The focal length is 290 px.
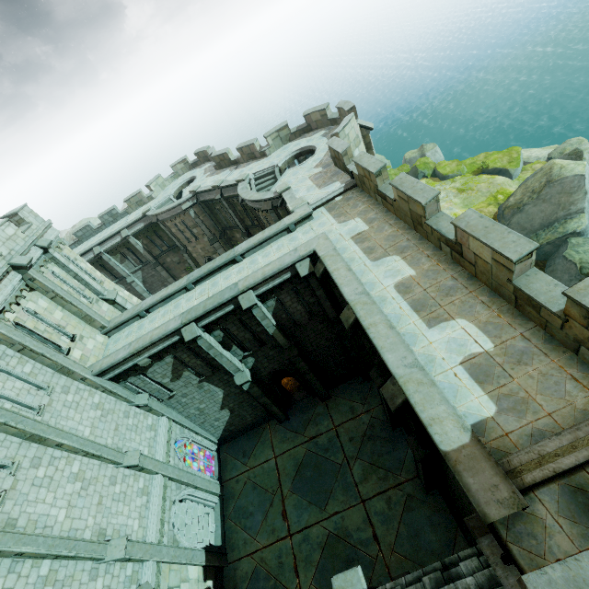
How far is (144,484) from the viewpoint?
14211 mm

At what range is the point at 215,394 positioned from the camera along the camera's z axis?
712 inches

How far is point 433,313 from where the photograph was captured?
916cm

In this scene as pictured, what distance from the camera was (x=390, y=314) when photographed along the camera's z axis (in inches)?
386

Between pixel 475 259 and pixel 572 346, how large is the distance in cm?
317

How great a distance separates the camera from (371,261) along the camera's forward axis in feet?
39.0

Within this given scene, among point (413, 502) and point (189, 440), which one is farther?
point (189, 440)

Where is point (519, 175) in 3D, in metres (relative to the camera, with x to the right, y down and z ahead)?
(19.63, -10.40, 25.69)

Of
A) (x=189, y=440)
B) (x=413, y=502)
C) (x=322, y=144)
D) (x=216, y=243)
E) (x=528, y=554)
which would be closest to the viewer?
(x=528, y=554)

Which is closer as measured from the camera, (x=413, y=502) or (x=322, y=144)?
(x=413, y=502)

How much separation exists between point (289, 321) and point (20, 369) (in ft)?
38.7

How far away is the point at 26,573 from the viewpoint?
9.19 meters

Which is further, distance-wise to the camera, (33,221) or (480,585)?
(33,221)

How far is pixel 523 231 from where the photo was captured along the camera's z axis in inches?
820

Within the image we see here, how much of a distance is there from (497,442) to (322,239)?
31.1 ft

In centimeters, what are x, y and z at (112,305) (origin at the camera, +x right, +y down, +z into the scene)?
(-1169, 68, 1894)

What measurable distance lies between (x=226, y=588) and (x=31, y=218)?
22325 mm

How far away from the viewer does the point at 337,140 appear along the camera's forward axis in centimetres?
1688

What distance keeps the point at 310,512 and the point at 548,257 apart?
2230 cm

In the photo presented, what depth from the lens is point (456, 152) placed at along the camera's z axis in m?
55.2

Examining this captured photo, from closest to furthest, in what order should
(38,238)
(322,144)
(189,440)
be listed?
1. (38,238)
2. (189,440)
3. (322,144)

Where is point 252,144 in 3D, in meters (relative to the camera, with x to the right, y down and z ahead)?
(-3.60, -12.86, 25.33)

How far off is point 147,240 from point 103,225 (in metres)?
6.13
